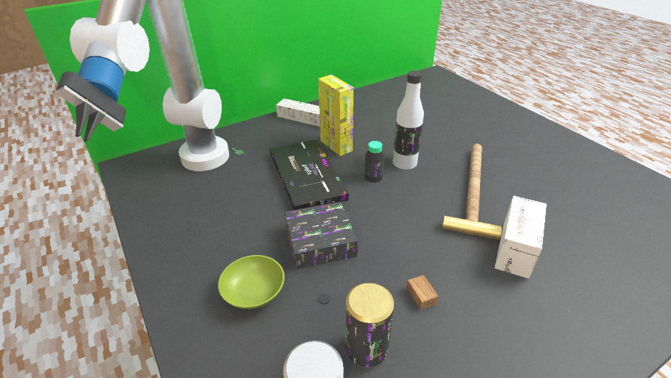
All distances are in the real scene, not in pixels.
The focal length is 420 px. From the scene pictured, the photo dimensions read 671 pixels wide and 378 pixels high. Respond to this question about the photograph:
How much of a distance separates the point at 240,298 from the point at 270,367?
13.9cm

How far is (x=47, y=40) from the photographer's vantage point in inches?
35.32

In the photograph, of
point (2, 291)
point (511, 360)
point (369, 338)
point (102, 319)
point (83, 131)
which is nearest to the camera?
point (369, 338)

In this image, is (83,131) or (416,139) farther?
(83,131)

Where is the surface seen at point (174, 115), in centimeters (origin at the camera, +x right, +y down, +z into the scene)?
(-36.2, -16.5, 94.4)

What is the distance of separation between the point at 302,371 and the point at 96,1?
87.6 cm

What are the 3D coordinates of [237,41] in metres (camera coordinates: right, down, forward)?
(-0.259, -0.390, 1.115)

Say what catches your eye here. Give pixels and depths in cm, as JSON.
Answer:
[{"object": "block", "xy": [421, 292], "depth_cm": 71.0}, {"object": "can", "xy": [368, 324], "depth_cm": 55.7}, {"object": "box", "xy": [336, 114], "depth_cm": 100.3}]

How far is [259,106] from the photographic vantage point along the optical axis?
1.256 m

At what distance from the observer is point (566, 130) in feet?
3.783

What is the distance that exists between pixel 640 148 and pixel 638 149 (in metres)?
0.025

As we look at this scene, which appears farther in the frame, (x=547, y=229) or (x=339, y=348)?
(x=547, y=229)

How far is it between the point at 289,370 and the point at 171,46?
0.665 meters

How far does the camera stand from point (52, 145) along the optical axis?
2390 millimetres

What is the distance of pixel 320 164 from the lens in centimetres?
100.3

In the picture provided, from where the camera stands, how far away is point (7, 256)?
1730mm

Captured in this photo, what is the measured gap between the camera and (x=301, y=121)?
1198mm

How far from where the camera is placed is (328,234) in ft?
2.589
